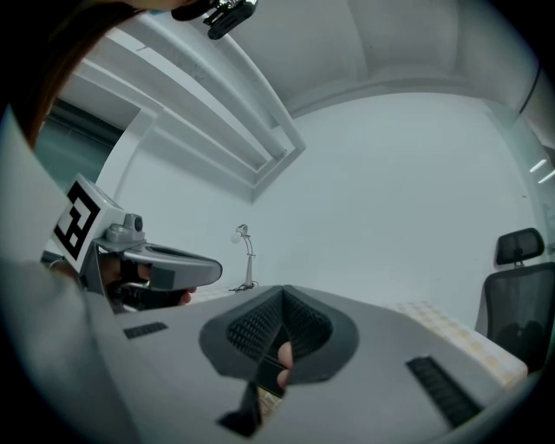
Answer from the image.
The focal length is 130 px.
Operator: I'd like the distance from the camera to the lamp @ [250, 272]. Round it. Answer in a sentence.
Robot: It's roughly 75 centimetres from the lens.
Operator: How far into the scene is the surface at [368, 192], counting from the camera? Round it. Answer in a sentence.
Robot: I'd estimate 68 centimetres.
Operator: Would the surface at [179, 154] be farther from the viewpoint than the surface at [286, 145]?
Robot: no
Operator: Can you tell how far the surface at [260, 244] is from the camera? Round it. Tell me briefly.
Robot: Maybe 100 centimetres.
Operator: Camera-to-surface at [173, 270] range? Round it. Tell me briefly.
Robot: 9 centimetres from the camera.
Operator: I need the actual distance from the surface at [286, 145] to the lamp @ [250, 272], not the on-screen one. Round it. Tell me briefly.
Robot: 114 centimetres
